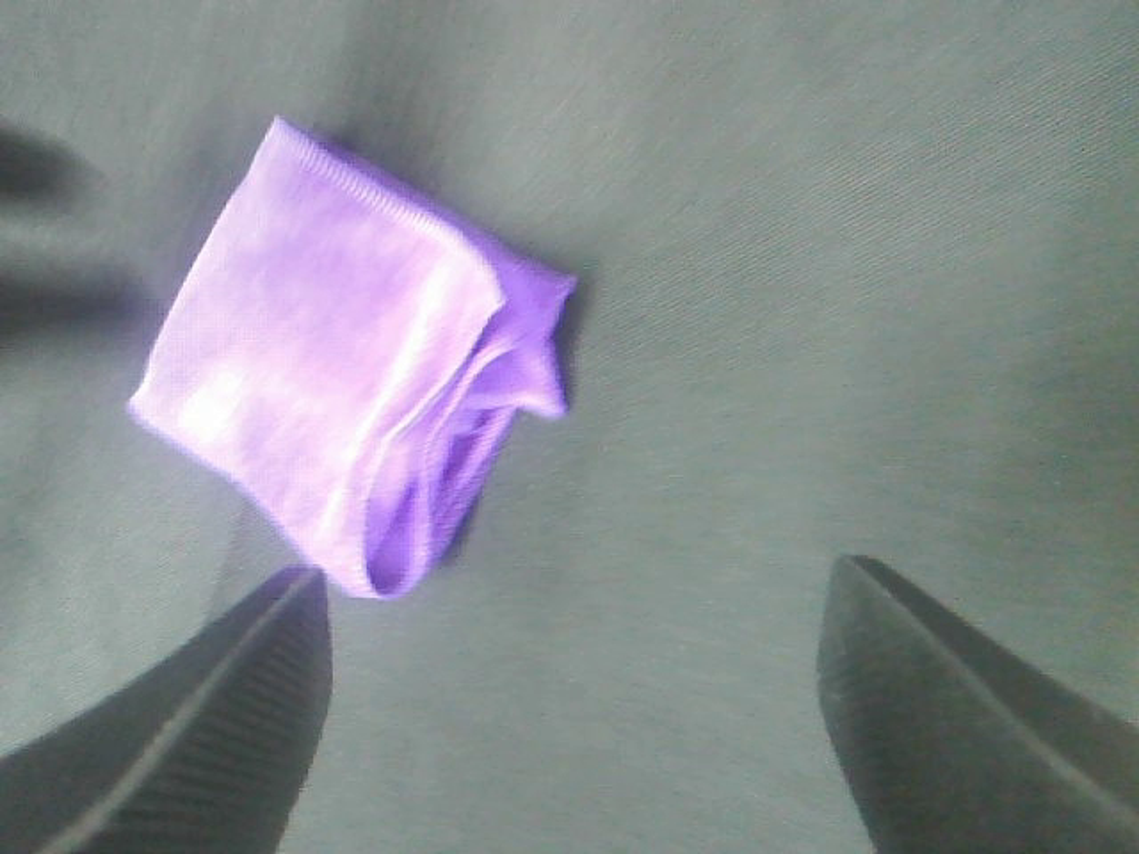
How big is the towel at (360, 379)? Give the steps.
Real span ≈ 15.9 cm
Edges: (184, 281), (494, 454)
Span in the image = √((494 − 184)² + (454 − 281)²) = 355 px
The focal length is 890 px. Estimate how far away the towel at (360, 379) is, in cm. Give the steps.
Depth = focal length × real span / span in the image = 890 × 15.9 / 355 = 39.9 cm
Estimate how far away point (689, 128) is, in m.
0.360
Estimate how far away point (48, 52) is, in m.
0.440
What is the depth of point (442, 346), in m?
0.355
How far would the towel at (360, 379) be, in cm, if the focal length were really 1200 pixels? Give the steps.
Depth = focal length × real span / span in the image = 1200 × 15.9 / 355 = 53.7 cm
